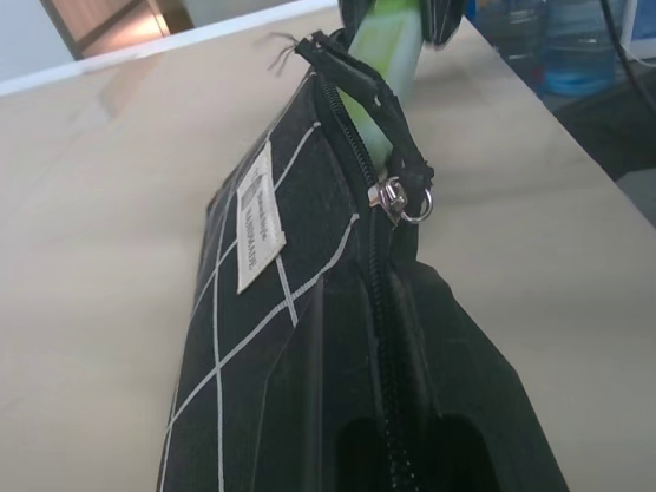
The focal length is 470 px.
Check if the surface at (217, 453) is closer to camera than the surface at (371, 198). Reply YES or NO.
NO
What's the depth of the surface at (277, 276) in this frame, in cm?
13.5 cm
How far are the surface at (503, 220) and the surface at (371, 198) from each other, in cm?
13.7 cm
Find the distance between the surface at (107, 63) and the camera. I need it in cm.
64.1 cm
